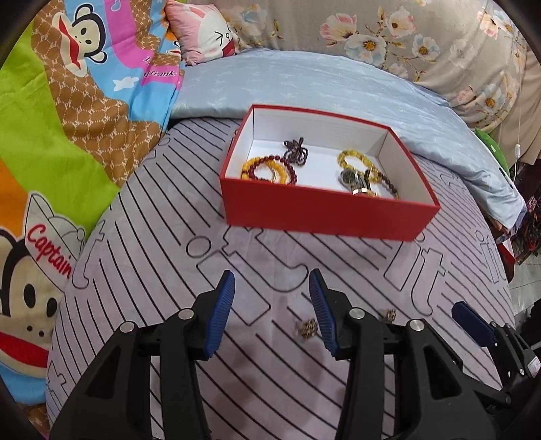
**Question:** Now determine: the red box located at (x=325, y=210) or the spot at pixel (x=338, y=84), which is farther from the camera? Answer in JSON.
**Answer:** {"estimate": "spot at pixel (x=338, y=84)"}

**Question:** Give me the depth of the spot at pixel (x=200, y=361). Give it in cm. Answer in JSON.
**Answer:** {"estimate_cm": 13.4}

**Question:** what depth is the spot at pixel (x=286, y=130) at
Give it in cm. Answer in JSON.
**Answer:** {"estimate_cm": 30.8}

**Question:** Report the depth value at the spot at pixel (x=198, y=366). Give it in cm. Answer in JSON.
**Answer:** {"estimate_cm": 13.2}

**Question:** Farther one, the spot at pixel (x=288, y=184) or the spot at pixel (x=294, y=233)? Answer in JSON.
**Answer:** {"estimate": "spot at pixel (x=294, y=233)"}

